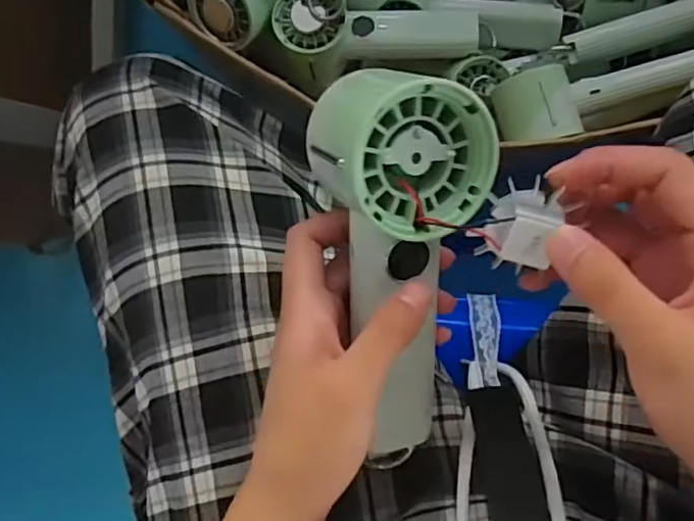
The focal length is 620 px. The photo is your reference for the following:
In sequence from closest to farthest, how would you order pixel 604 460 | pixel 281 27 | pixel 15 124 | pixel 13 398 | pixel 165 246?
pixel 604 460 < pixel 165 246 < pixel 281 27 < pixel 15 124 < pixel 13 398

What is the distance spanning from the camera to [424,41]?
20.89 inches

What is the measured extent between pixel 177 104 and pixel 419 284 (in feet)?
0.765

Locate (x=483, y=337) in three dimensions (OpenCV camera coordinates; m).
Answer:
(0.090, 0.051, 0.405)

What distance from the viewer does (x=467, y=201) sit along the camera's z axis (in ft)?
0.844

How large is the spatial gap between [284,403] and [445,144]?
4.94 inches

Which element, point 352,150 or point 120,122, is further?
point 120,122

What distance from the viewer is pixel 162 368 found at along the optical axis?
14.17 inches

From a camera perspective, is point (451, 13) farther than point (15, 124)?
No

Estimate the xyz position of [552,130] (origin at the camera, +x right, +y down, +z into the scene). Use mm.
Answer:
(164, -104, 484)

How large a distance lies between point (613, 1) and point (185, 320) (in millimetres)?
470

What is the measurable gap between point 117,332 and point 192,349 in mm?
64

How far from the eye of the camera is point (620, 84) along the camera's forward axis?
484 mm

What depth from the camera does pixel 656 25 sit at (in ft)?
1.671

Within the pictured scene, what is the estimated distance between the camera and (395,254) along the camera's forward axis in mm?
265

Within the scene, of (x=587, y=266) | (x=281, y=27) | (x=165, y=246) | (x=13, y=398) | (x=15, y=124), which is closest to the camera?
(x=587, y=266)

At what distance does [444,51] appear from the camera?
1.766 ft

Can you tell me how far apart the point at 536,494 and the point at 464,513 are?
0.041 meters

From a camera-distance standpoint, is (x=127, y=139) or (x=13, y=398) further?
(x=13, y=398)

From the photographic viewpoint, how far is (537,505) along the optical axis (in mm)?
268

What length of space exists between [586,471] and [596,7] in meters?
0.426

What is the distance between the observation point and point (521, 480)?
27.6 cm

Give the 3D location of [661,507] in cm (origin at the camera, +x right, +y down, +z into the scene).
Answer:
(15.3, 12.0, 29.4)
